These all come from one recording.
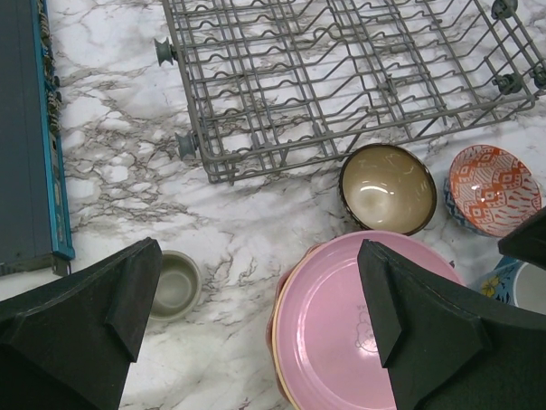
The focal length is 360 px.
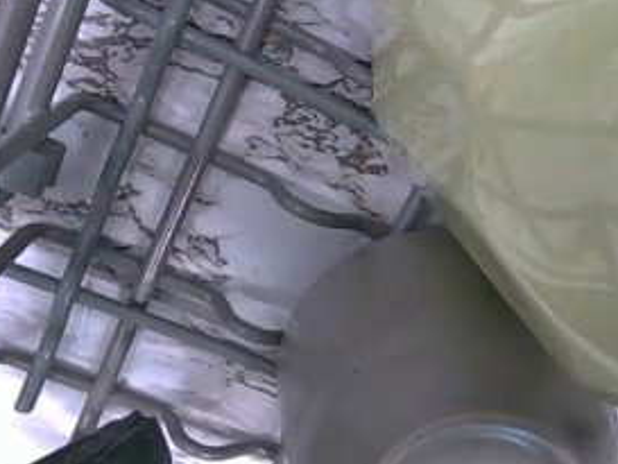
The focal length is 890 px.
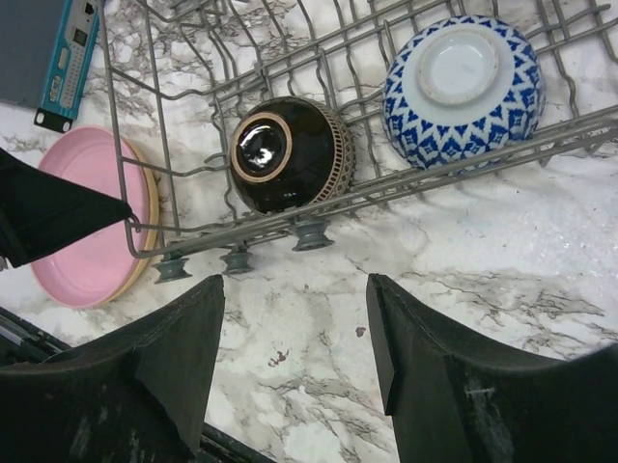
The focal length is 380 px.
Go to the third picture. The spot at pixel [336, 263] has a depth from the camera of 0.33 m.
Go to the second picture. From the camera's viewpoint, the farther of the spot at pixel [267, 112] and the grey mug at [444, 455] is the spot at pixel [267, 112].
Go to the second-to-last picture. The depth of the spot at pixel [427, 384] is 0.14 m.
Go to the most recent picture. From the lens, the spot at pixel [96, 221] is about 0.28 m away.
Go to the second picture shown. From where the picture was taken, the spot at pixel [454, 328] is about 0.15 m away.
